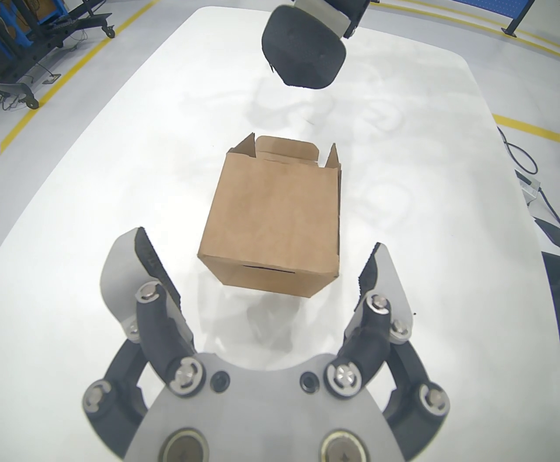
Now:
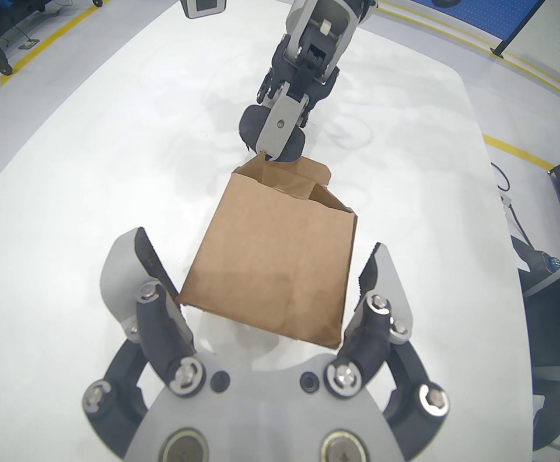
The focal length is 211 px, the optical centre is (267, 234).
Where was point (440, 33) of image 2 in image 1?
[447, 20]
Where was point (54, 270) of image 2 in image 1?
[81, 277]
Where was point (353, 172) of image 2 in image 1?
[355, 167]
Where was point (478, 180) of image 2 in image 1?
[491, 162]
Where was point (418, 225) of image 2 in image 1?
[427, 214]
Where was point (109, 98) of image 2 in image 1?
[123, 122]
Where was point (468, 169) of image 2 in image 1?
[480, 153]
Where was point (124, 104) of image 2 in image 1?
[136, 126]
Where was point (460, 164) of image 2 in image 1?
[471, 148]
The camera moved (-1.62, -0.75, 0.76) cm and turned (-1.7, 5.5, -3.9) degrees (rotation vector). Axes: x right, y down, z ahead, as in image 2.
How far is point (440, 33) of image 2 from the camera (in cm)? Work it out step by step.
In image 1: (447, 20)
Lens distortion: too large to triangulate
Depth by eye ≈ 192.7 cm
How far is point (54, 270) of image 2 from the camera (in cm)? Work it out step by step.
In image 1: (81, 277)
Lens distortion: too large to triangulate
Depth by eye ≈ 16.2 cm
